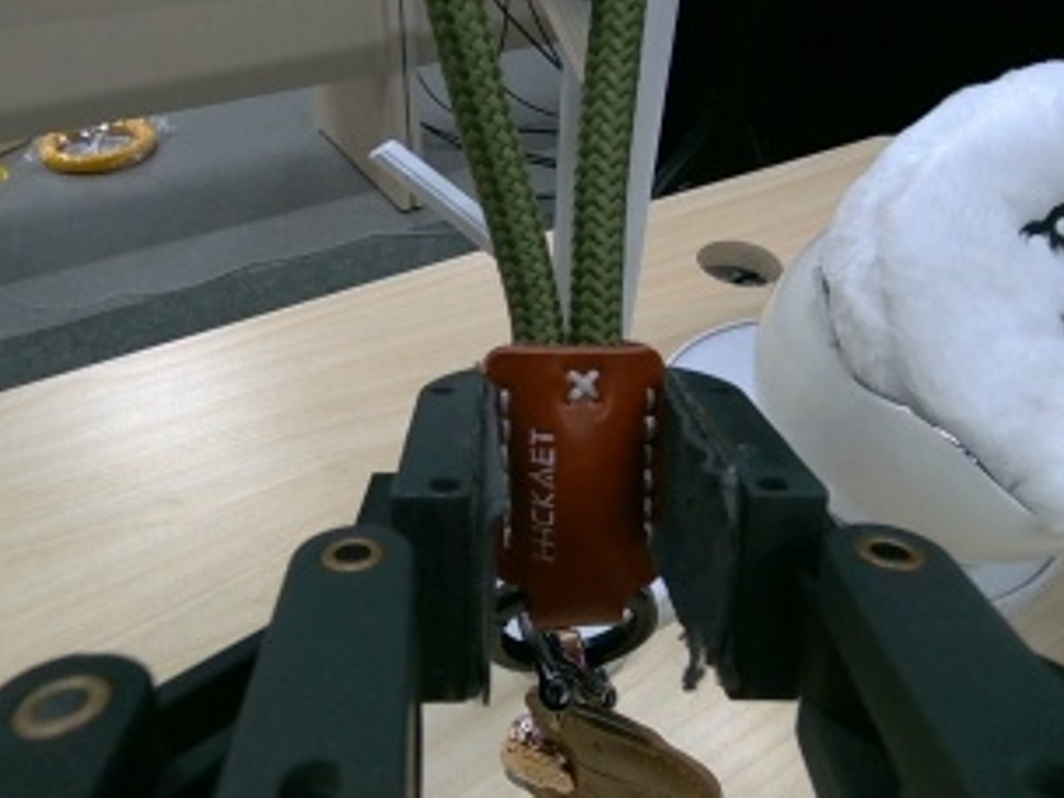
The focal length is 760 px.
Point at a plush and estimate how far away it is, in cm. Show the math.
Position in the image: (1037, 246)
Opposite edges: (1037, 64), (1037, 519)
Size in the image = 519 − 64 = 455 px
Real size ≈ 13.5 cm
Distance = focal length × real size ÷ size in the image = 760 × 13.5 ÷ 455 = 22.5 cm
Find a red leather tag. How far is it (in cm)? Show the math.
Position in the image: (579, 390)
Opposite edges: (573, 349), (581, 626)
Size in the image = √((581 − 573)² + (626 − 349)²) = 277 px
Real size ≈ 3.7 cm
Distance = focal length × real size ÷ size in the image = 760 × 3.7 ÷ 277 = 10.2 cm
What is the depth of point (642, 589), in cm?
10.6
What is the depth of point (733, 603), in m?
0.077
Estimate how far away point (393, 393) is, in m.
0.353
